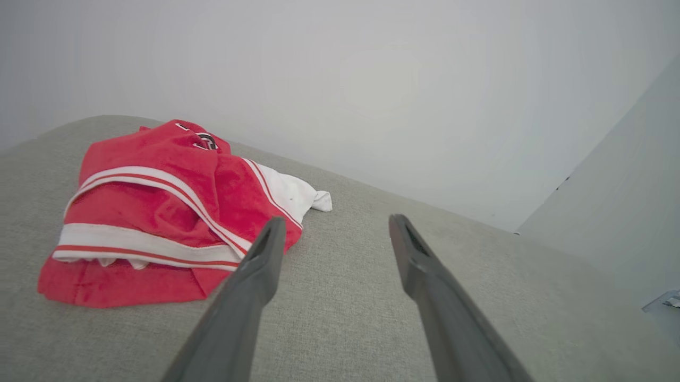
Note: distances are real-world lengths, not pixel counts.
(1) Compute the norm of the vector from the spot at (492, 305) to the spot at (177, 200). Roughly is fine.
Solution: 36 centimeters or so.
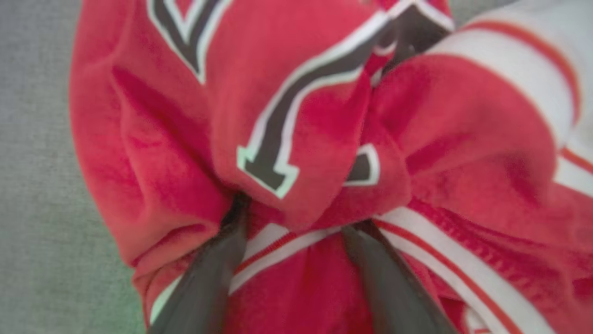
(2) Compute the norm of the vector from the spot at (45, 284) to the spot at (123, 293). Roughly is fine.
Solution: 4 centimeters or so.
